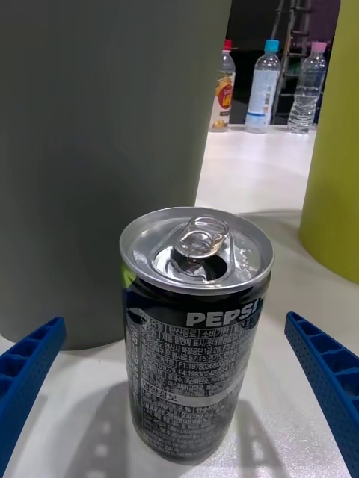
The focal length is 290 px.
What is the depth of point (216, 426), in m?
0.12
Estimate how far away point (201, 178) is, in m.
0.46
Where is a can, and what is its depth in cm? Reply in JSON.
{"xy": [194, 336], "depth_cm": 8.8}
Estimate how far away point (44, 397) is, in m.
0.15
